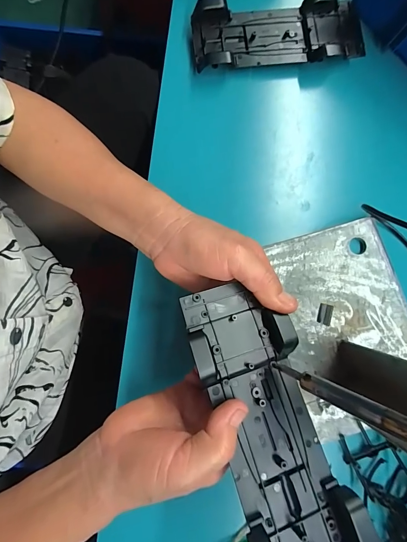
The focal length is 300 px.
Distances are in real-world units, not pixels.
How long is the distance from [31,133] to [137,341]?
0.727 feet

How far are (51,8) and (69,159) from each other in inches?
52.96

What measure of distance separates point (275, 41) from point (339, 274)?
0.906ft

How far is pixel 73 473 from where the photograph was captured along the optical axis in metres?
0.23

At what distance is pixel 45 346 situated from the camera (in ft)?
1.08

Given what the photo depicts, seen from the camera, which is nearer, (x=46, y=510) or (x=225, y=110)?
(x=46, y=510)

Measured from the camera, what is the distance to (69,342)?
355mm

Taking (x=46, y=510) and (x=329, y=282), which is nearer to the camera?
(x=46, y=510)

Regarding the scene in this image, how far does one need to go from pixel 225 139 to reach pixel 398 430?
29.7 cm

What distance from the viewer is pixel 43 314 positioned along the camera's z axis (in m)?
0.28

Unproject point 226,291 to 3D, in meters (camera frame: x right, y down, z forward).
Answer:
(0.017, 0.014, 0.249)

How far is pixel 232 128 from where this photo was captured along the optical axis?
33.7 centimetres

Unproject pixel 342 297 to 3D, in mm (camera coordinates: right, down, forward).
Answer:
(143, 23, 329)

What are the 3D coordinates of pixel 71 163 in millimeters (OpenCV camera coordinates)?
(-118, -98, 251)

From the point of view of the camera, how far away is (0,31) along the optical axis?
2.400 feet

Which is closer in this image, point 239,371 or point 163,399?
point 239,371

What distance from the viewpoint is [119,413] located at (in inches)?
9.77

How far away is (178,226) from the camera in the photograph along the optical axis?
240 millimetres

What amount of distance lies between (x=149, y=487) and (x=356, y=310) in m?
0.25

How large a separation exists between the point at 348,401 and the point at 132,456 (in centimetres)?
14.4

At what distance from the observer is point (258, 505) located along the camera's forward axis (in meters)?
0.23
